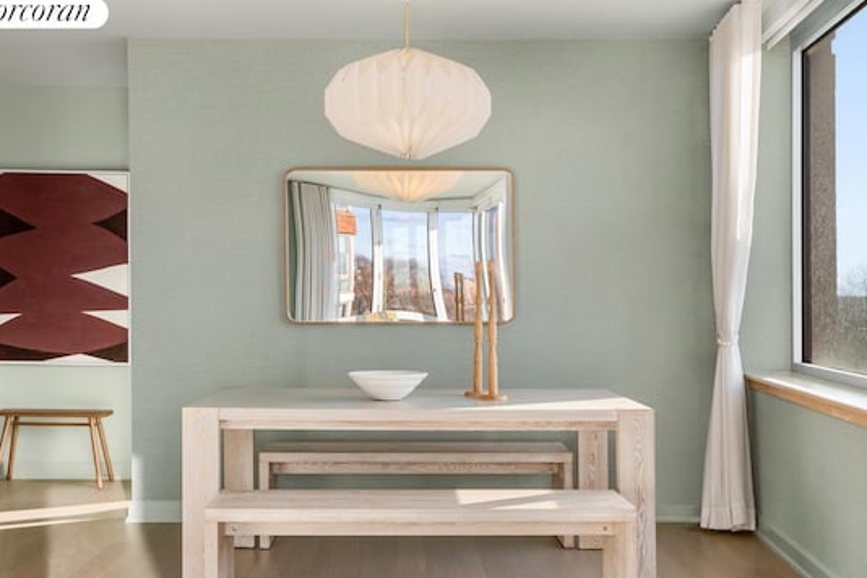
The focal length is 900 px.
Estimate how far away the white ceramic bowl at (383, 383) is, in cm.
346.5
